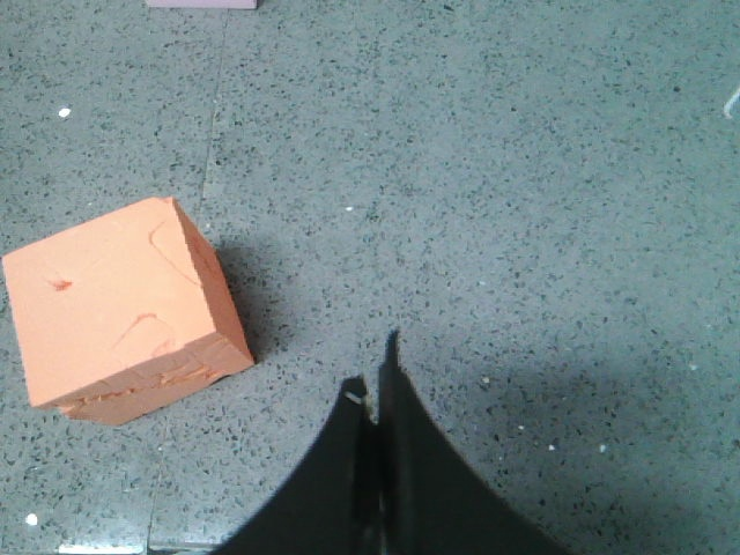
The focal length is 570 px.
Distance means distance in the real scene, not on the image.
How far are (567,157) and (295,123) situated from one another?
13.8 centimetres

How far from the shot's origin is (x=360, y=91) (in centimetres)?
30.2

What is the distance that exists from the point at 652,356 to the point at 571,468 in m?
0.060

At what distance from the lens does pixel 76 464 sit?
0.777ft

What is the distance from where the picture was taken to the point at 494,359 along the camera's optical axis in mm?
246

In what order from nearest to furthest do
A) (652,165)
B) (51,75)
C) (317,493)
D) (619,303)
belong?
(317,493)
(619,303)
(652,165)
(51,75)

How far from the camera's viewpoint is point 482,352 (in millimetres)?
247

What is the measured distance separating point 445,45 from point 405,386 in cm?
25.1

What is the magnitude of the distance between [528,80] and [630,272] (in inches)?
4.48

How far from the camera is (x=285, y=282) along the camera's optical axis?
0.263m

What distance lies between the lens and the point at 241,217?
0.276m

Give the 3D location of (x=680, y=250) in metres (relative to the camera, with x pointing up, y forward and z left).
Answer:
(0.006, 0.261, -0.143)

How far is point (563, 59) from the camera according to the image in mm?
304

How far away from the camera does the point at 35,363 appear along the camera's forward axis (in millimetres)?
193

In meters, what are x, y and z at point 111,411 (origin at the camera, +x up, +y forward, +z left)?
(-0.056, 0.220, 0.098)

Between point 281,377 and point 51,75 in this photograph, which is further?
point 51,75

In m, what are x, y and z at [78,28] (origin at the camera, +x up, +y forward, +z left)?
(0.133, 0.325, 0.163)

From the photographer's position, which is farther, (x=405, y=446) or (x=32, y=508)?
(x=32, y=508)

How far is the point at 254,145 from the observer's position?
0.292 m

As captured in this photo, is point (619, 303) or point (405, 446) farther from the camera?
point (619, 303)

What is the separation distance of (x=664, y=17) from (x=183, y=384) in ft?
1.013

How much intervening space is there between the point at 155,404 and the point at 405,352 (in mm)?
106

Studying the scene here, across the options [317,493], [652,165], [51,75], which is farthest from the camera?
[51,75]
